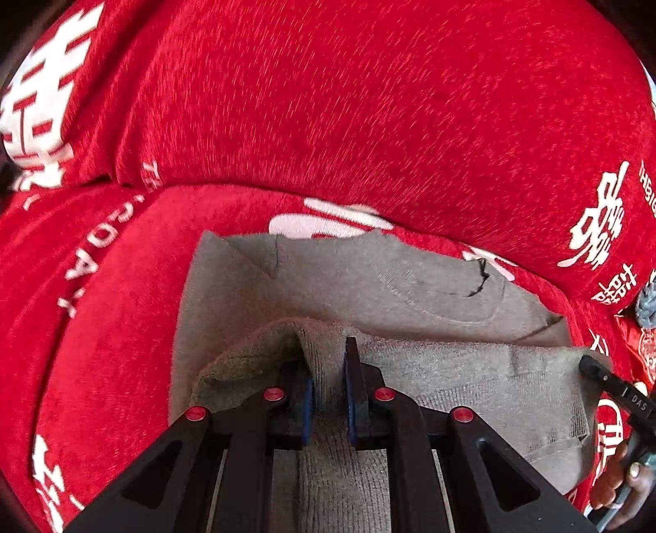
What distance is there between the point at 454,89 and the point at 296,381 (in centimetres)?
21.3

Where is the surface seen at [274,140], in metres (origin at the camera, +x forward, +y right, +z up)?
(0.181, -0.045, 0.114)

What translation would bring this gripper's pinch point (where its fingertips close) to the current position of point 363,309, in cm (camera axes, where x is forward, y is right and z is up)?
(5.6, 2.5, 1.3)

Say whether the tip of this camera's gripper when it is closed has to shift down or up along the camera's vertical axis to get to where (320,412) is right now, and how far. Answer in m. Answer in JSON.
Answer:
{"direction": "down", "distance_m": 0.022}

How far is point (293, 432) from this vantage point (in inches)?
2.64

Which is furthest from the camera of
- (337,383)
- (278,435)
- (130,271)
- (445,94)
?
(130,271)

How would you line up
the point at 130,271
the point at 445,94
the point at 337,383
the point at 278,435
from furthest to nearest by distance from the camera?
the point at 130,271 > the point at 445,94 > the point at 337,383 > the point at 278,435

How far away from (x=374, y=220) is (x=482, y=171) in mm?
124

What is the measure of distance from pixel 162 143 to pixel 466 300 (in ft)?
1.12

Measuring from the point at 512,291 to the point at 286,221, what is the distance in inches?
10.60

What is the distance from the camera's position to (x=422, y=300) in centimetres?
20.7

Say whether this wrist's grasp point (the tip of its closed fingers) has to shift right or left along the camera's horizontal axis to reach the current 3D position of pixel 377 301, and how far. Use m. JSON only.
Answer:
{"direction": "right", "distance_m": 0.037}

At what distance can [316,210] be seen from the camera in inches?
9.99

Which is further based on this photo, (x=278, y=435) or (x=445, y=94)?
(x=445, y=94)

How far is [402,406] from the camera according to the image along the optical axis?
0.237 feet

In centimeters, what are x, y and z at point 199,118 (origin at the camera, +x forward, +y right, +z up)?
(16.4, -11.3, 13.9)

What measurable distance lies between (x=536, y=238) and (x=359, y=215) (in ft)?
0.73

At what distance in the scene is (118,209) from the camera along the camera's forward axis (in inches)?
7.88

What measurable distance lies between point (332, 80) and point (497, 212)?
0.650 feet

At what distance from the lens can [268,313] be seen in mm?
154

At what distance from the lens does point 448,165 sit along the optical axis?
0.18 meters

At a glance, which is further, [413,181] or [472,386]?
[413,181]

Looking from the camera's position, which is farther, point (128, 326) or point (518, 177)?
point (518, 177)

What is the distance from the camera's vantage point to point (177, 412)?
101 millimetres

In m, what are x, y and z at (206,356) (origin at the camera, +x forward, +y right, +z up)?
(0.121, -0.067, -0.041)

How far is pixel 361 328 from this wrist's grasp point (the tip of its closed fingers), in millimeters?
52

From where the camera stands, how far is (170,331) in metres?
0.15
